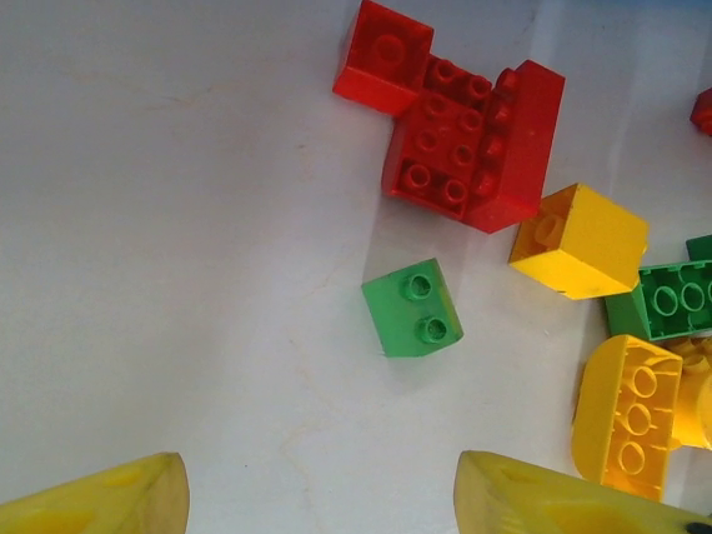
From the viewpoint of someone standing in front of the camera but facing away from the lens, on which side, right or left, does the yellow brick seen at column 578, row 240 sit relative to the small green brick seen at column 414, row 308?
=> right
To carry something from the yellow brick seen at column 578, row 240 over to the small green brick seen at column 414, row 308, which direction in the camera image does the arm travel, right or left?
=> left
